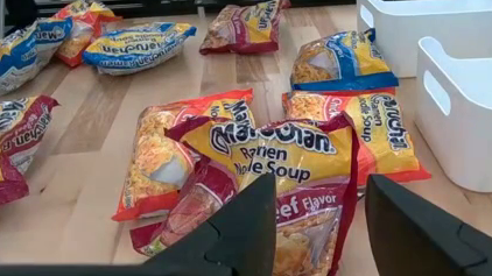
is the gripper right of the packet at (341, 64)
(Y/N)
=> N.
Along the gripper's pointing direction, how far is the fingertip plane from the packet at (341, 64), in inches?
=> 12.0 in.
